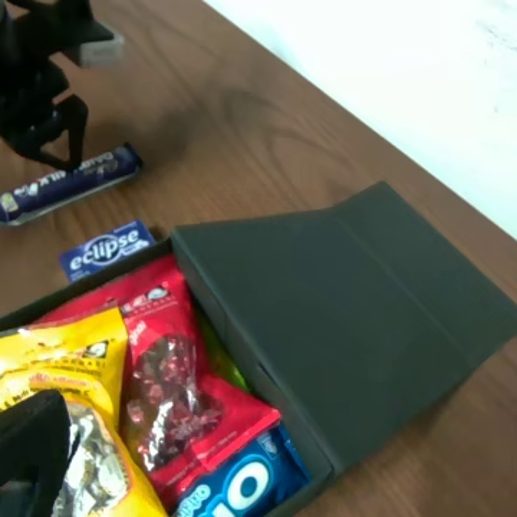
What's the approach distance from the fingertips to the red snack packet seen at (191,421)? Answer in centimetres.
15.0 centimetres
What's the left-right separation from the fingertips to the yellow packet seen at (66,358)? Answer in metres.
left by 0.140 metres
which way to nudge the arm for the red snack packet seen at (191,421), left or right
left
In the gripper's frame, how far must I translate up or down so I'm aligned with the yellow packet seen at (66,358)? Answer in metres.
down by 0.109 metres
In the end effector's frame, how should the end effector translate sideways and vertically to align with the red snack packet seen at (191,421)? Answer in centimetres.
left by 6.1 centimetres, down by 14.4 centimetres
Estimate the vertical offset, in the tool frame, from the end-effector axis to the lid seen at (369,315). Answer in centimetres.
down by 13.0 centimetres
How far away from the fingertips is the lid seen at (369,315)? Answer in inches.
11.5 inches
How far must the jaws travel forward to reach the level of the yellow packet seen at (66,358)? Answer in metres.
0.167 metres
